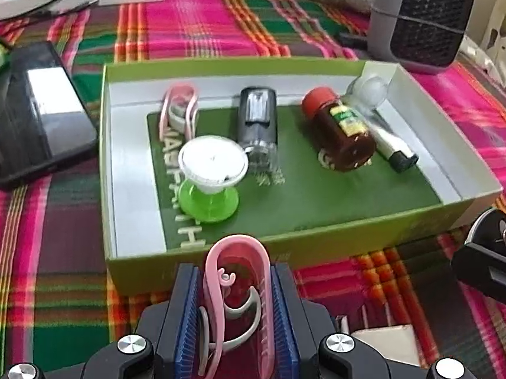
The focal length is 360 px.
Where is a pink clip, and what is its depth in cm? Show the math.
Location: (183, 94)
Endpoints: (160, 112), (197, 112)
Span in the image = 197 - 160 = 37 px
Real span ≈ 2.4 cm
Distance from the camera = focal length · real span / span in the image = 360 · 2.4 / 37 = 23.4 cm
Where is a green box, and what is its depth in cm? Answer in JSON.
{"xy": [141, 264], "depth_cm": 13.8}
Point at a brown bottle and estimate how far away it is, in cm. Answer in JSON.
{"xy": [341, 131], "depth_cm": 21.4}
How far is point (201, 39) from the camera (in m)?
0.33
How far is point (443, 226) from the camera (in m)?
0.20
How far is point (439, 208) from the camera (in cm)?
17.4
